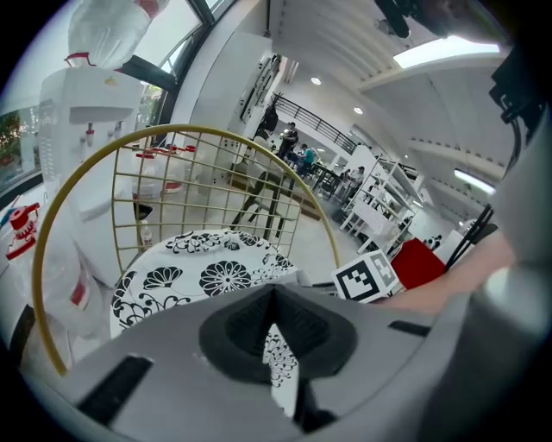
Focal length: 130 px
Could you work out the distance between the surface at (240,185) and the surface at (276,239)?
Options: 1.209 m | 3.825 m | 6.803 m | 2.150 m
1.209 m
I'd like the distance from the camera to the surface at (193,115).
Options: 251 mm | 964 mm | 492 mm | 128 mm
964 mm
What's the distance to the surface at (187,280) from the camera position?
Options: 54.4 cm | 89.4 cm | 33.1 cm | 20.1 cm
20.1 cm
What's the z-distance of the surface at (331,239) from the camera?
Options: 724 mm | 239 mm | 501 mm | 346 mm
346 mm
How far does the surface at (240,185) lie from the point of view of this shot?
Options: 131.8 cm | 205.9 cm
205.9 cm
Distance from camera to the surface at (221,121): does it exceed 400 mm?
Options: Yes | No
Yes
